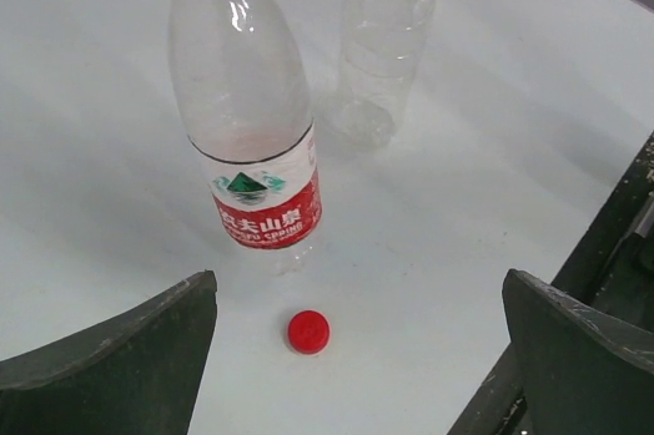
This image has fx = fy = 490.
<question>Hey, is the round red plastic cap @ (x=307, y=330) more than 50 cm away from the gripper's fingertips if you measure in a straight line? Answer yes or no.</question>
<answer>no</answer>
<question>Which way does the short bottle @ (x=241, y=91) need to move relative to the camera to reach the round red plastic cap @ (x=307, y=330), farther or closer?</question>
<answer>farther</answer>
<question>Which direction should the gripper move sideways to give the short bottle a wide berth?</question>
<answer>right</answer>
